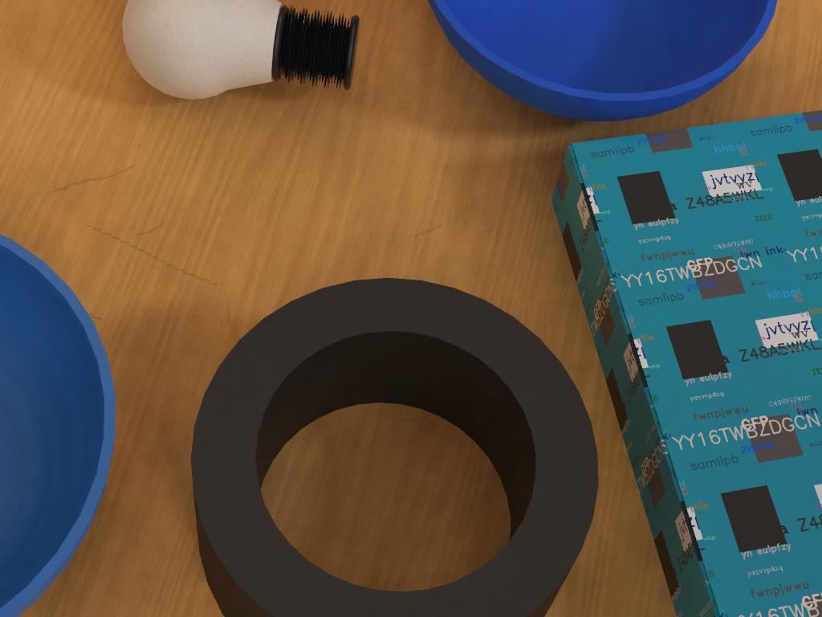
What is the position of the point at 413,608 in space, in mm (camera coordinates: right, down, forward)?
(1, 77, 395)

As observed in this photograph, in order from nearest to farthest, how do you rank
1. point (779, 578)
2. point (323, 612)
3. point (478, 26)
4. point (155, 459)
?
point (323, 612), point (779, 578), point (155, 459), point (478, 26)

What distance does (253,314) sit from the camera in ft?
1.594

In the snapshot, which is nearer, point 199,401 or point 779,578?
point 779,578

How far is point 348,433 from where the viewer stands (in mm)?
469

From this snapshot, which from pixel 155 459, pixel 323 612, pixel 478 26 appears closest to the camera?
pixel 323 612

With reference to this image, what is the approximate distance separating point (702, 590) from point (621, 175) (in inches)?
5.27

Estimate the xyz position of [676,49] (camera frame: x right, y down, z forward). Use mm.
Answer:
(94, -92, 543)

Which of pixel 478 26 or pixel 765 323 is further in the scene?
pixel 478 26

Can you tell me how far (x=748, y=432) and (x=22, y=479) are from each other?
0.211 meters

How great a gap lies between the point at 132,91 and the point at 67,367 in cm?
11.9

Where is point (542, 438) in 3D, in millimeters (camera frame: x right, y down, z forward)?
(36, 36, 421)

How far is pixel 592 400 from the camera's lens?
482mm

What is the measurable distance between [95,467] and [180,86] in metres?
0.139

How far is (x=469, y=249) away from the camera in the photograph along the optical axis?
50.4 centimetres

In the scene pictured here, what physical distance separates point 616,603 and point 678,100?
161 millimetres

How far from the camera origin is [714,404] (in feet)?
1.469

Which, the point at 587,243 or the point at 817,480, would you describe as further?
the point at 587,243

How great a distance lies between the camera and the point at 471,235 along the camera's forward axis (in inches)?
19.96

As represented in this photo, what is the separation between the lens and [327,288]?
17.24 inches

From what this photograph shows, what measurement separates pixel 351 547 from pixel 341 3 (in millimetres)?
204

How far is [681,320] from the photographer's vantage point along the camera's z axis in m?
0.460

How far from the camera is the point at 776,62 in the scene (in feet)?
1.815
